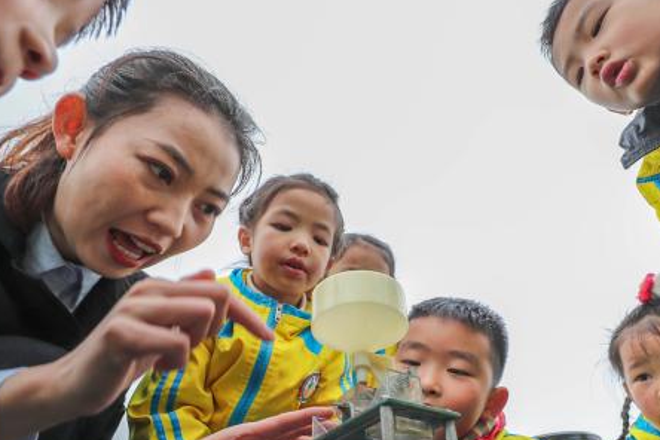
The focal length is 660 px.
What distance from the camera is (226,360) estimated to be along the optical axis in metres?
1.49

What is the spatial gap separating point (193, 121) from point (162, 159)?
0.09 meters

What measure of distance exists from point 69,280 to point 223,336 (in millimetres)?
486

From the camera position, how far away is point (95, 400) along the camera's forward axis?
0.64 metres

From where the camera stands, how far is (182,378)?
137cm

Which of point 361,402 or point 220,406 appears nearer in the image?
point 361,402

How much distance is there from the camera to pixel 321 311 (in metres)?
0.79

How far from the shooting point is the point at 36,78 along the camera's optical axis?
0.75m

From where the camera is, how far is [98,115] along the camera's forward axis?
1.15 metres

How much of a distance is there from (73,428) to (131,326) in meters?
0.49

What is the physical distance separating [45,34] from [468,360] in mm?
1124

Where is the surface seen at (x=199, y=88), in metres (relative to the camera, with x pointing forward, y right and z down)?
(1.17, -0.21, -0.21)

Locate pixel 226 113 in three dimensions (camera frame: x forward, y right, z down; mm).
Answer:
(1168, -166, -166)

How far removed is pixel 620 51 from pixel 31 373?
1.22 meters

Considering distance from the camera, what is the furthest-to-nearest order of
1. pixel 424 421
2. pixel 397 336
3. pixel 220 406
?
pixel 220 406
pixel 397 336
pixel 424 421

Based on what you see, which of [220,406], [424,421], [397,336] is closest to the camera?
[424,421]

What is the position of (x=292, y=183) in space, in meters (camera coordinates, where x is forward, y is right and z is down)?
(1.90, -0.10, -0.09)

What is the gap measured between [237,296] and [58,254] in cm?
48

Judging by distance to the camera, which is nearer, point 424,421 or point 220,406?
point 424,421

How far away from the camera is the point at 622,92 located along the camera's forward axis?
54.2 inches

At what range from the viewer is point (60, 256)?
1.04 meters

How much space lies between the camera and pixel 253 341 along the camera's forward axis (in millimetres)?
1501
